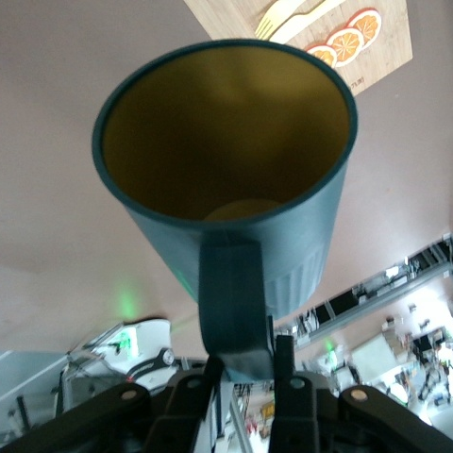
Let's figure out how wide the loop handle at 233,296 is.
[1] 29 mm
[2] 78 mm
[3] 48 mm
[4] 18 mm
[4]

